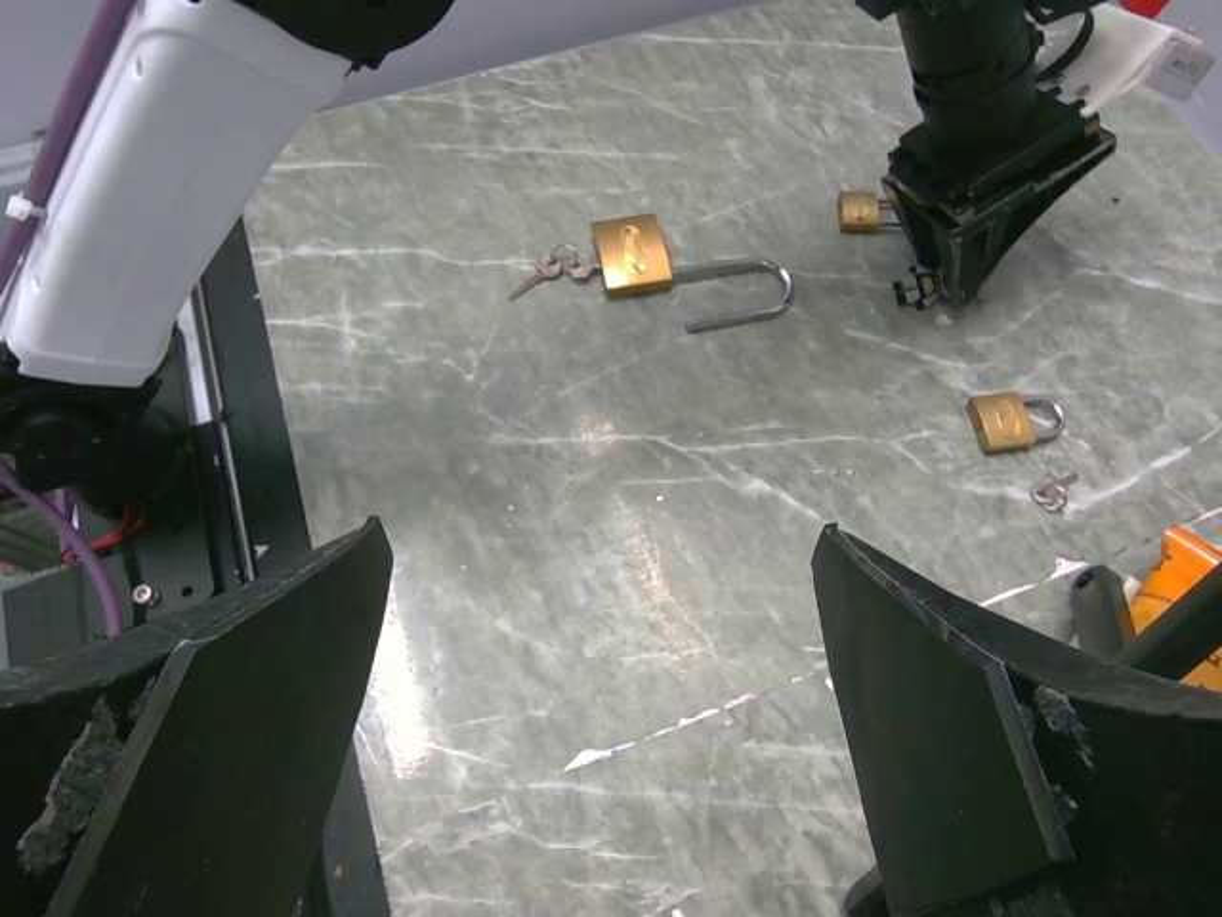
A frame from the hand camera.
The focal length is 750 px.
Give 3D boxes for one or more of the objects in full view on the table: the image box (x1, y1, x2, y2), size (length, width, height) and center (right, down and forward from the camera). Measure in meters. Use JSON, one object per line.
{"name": "brass padlock", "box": [592, 214, 674, 296], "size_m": [0.056, 0.047, 0.017], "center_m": [0.015, -0.136, 0.513]}

